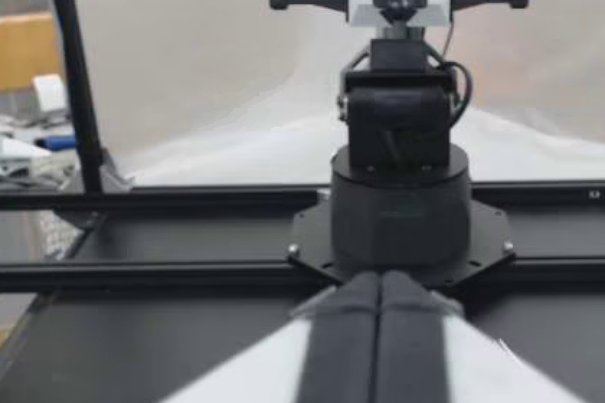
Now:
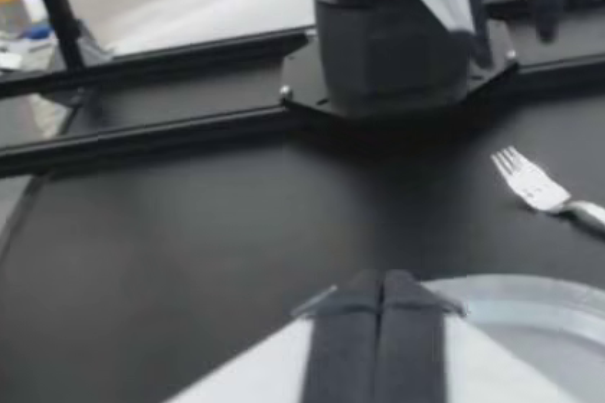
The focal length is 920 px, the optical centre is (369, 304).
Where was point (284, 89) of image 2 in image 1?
[292, 248]
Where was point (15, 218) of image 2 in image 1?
[16, 336]
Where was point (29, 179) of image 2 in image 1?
[33, 297]
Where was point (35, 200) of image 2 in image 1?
[38, 319]
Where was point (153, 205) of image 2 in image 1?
[153, 343]
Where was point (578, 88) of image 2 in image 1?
[567, 285]
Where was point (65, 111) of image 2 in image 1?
[77, 233]
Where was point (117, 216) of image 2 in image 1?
[116, 350]
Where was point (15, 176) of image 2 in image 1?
[20, 292]
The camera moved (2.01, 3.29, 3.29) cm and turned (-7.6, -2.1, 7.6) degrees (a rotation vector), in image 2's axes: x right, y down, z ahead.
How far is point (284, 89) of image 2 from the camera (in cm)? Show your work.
Match in image 1: (292, 248)
Lens distortion: small
Corrected for the turn = (292, 248) rotated by (7.6, 2.1, -7.6) degrees = (310, 133)
Parallax in y = 133 - 89 = 44 px
Pixels from centre = 133 - 304 = -171 px
Depth = (focal length * move down - pixels from centre * move ahead) / parallax = (920 * 3.29 - (-171) * 3.29) / 44 = (3026.8 - (-562.59)) / 44 = 3589.39 / 44 = 81.6 cm
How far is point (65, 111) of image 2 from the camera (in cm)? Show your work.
Match in image 1: (77, 233)
Lens distortion: small
Corrected for the turn = (77, 233) rotated by (7.6, 2.1, -7.6) degrees = (94, 148)
Parallax in y = 148 - 111 = 37 px
Pixels from centre = 148 - 304 = -156 px
Depth = (focal length * move down - pixels from centre * move ahead) / parallax = (920 * 3.29 - (-156) * 3.29) / 37 = (3026.8 - (-513.24)) / 37 = 3540.04 / 37 = 95.7 cm
